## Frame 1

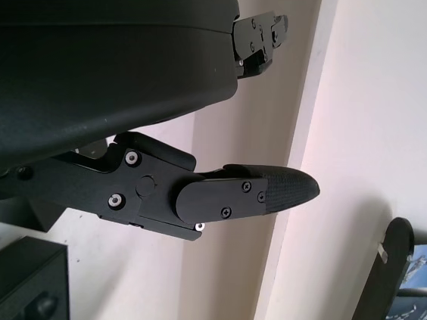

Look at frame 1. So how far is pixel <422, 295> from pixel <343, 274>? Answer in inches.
About 2.0 in apart.
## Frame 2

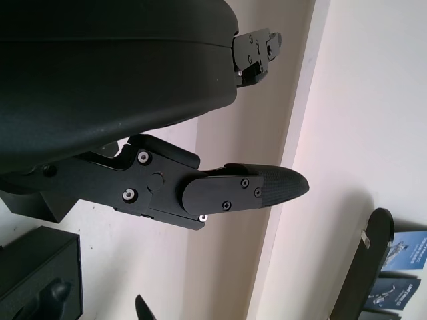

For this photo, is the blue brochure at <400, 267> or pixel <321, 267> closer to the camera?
the blue brochure at <400, 267>
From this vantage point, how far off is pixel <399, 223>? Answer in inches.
Roughly 8.2 in from the viewpoint.
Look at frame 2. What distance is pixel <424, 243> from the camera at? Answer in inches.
Somewhere near 7.5 in.
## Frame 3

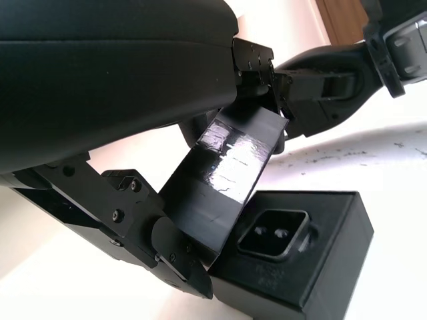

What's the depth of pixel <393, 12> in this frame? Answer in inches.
Approximately 9.0 in.
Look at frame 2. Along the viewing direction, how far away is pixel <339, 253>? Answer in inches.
It's about 8.9 in away.
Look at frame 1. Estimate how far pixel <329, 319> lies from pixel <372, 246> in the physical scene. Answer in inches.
About 3.1 in.
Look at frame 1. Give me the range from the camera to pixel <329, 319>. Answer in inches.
Depth: 9.8 in.
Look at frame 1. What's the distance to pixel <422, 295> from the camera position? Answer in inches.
About 8.2 in from the camera.
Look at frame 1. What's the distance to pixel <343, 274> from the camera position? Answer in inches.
The depth is 9.2 in.
